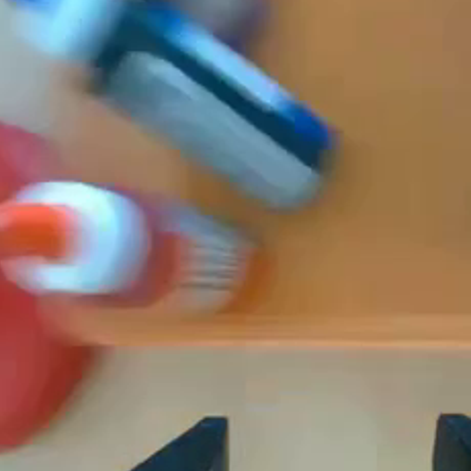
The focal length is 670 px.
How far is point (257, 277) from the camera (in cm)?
24.6
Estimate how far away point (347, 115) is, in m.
0.235
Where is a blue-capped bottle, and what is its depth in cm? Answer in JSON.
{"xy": [170, 76], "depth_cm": 18.6}
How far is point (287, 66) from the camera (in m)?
0.244
